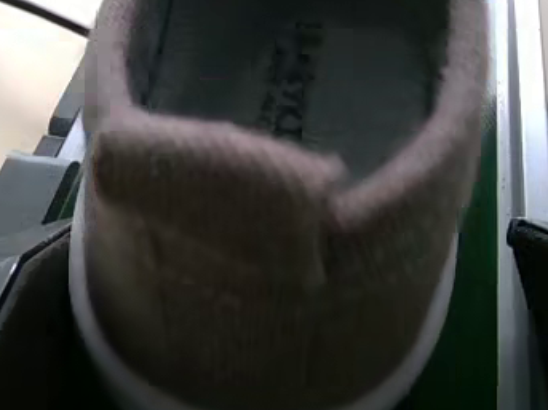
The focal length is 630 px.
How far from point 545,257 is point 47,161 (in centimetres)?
9.0

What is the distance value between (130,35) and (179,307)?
37 millimetres

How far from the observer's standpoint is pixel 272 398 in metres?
0.07

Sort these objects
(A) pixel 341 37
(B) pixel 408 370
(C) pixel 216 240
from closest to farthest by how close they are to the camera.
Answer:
(C) pixel 216 240
(B) pixel 408 370
(A) pixel 341 37

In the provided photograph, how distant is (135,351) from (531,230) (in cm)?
6.4

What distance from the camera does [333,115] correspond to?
97mm

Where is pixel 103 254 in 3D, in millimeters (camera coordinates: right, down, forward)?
(-18, 5, 66)

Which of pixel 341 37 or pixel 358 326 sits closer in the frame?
pixel 358 326

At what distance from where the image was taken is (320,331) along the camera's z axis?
6.5 cm

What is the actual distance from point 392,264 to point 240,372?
20 mm

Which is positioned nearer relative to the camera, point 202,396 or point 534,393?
point 202,396

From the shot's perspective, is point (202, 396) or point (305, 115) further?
point (305, 115)

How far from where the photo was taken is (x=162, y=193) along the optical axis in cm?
5.7

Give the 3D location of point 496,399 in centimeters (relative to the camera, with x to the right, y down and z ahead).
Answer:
(3.3, 2.9, 9.4)

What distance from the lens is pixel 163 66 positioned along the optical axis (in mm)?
92

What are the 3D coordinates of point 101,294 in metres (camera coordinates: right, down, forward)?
(-0.019, 0.010, 0.070)

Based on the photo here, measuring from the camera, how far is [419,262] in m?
0.07

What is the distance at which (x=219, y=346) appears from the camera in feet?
0.22

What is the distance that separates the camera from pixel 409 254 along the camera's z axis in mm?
65

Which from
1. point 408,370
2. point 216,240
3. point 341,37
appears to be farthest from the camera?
point 341,37

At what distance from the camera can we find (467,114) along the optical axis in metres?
0.07

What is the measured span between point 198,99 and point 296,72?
0.02 meters
